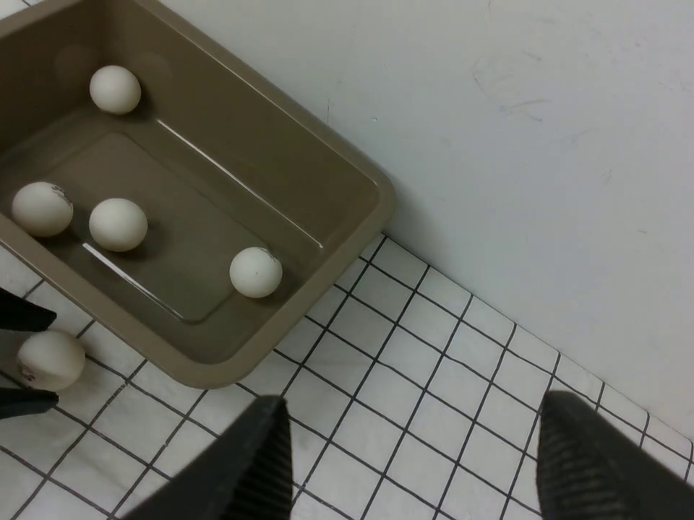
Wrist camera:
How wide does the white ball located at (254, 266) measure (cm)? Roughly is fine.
Somewhere near 4 cm.

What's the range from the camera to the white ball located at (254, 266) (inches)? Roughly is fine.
It's 19 in away.

